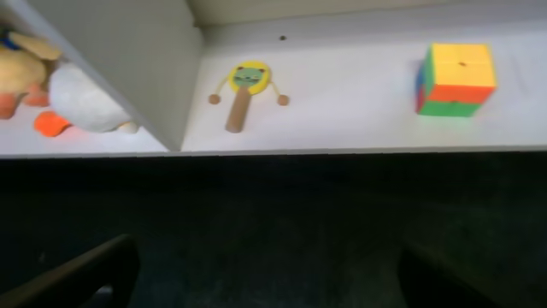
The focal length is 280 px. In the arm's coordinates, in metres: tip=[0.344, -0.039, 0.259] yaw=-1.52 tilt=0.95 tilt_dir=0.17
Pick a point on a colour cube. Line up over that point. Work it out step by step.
Colour cube: pixel (456, 85)
Going straight down, the gripper lands at: (306, 277)
Offset right in the image ≈ 0.145 m
Offset up in the image ≈ 0.155 m
Image right, in the arm's axes = (cos(yaw), sin(yaw)) = (cos(-1.52), sin(-1.52)) = (0.051, -0.999)
Image up, in the arm's axes = (-sin(yaw), cos(yaw)) = (0.999, 0.051)
Move = offset right × image right + offset up × image up = 0.145 × (0.051, -0.999) + 0.155 × (0.999, 0.051) = (0.162, -0.137) m
New position = tip + move = (0.344, -0.039) + (0.162, -0.137) = (0.506, -0.176) m
Length of the move = √(0.162² + (-0.137)²) = 0.212 m
Lined up before moving (within 0.02 m)? 0.212 ≥ 0.02, so no
